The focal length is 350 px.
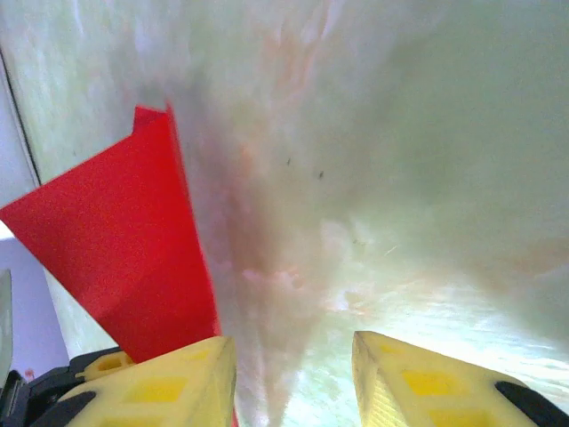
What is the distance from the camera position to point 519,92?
3.33 inches

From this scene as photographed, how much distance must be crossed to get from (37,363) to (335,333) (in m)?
0.672

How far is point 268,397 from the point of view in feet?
0.621

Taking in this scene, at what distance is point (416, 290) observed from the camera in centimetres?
11.5

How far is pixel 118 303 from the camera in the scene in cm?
15.7

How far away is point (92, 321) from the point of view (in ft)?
1.358

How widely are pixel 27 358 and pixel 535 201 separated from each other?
75.5cm

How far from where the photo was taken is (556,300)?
0.291 ft

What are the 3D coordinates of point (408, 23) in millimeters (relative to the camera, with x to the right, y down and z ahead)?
(35, -55, 99)

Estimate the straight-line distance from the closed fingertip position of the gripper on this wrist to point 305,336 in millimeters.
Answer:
68

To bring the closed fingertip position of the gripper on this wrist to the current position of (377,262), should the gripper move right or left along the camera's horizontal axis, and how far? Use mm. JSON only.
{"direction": "right", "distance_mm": 30}

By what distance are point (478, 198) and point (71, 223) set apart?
6.04 inches

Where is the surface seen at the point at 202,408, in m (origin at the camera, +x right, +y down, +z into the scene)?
(-0.016, 0.036, 0.064)

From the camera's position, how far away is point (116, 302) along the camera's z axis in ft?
0.515

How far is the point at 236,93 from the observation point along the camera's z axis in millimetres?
154

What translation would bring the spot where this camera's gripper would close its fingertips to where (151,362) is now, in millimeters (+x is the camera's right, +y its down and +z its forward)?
(-31, -4, -18)

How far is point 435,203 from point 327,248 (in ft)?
0.153

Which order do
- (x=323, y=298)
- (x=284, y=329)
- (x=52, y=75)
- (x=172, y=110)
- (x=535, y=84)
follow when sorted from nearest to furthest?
(x=535, y=84)
(x=323, y=298)
(x=284, y=329)
(x=172, y=110)
(x=52, y=75)

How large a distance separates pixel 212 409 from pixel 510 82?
0.338ft

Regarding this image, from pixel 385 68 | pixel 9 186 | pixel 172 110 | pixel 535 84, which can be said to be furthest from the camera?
pixel 9 186

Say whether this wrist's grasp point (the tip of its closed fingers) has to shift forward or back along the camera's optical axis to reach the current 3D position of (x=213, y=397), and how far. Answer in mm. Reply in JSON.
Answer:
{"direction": "back", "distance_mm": 22}

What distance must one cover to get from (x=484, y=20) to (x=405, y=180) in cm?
4.6

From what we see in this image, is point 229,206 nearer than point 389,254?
No

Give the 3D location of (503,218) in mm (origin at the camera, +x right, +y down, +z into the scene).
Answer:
(59, 1, 93)

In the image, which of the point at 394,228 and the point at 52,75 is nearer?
the point at 394,228

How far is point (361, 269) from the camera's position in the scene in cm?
12.9

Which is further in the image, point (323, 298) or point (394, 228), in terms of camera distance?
point (323, 298)
